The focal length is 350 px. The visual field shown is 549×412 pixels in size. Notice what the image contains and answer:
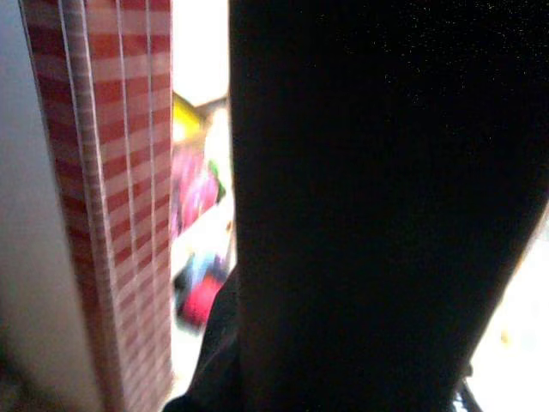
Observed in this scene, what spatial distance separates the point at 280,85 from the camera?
0.05 meters

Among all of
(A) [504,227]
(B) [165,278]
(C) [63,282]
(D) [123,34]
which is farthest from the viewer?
(B) [165,278]

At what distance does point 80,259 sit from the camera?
0.48m

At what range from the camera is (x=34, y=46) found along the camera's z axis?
0.34 metres

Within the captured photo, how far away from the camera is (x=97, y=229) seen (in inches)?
17.39

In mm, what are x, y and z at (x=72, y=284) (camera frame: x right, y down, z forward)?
(-310, 129, 527)

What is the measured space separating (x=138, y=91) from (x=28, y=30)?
124 millimetres

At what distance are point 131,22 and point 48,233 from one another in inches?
12.20

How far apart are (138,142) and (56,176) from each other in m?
0.11

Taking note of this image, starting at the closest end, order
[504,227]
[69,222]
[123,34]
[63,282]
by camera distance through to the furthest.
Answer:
[504,227], [123,34], [69,222], [63,282]

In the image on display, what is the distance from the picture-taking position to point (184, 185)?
0.78m

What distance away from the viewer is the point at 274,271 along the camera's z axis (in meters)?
0.06

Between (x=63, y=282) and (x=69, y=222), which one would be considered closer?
(x=69, y=222)

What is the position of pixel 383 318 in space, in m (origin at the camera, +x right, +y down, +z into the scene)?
(0.019, 0.020, 0.059)

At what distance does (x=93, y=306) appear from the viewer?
20.74 inches

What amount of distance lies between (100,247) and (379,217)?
0.48 m

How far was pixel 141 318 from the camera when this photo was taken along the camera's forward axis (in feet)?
2.04

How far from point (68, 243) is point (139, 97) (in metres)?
0.22

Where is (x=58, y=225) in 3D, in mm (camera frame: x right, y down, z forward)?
(-292, 34, 466)

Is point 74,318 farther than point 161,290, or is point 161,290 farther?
point 161,290

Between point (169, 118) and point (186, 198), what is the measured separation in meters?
0.29

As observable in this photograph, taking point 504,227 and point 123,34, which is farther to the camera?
point 123,34

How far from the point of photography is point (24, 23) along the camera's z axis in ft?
1.07
